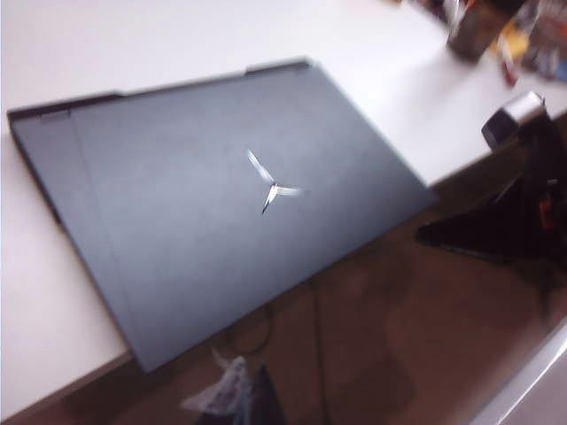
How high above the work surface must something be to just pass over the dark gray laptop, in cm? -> About 2.0 centimeters.
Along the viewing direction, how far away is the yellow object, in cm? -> About 80.7 centimeters.
